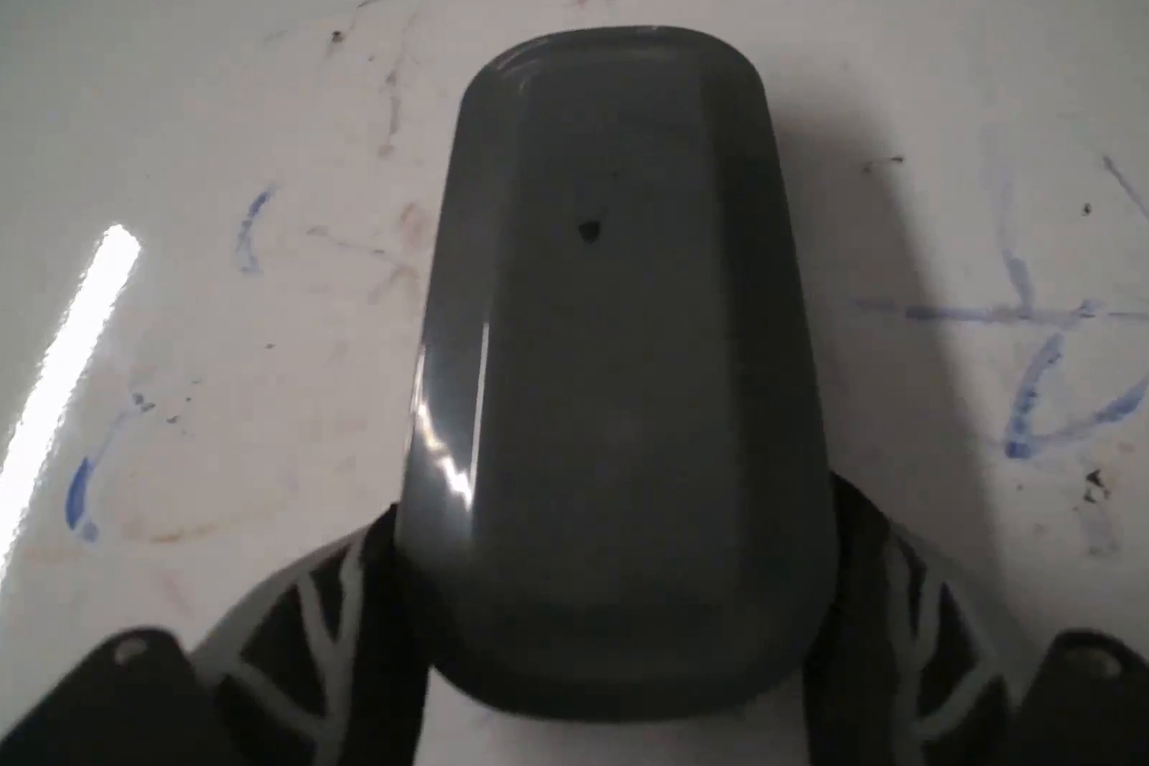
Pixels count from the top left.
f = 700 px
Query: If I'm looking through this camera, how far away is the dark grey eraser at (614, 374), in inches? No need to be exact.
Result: 4
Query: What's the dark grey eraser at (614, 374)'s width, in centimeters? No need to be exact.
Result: 6
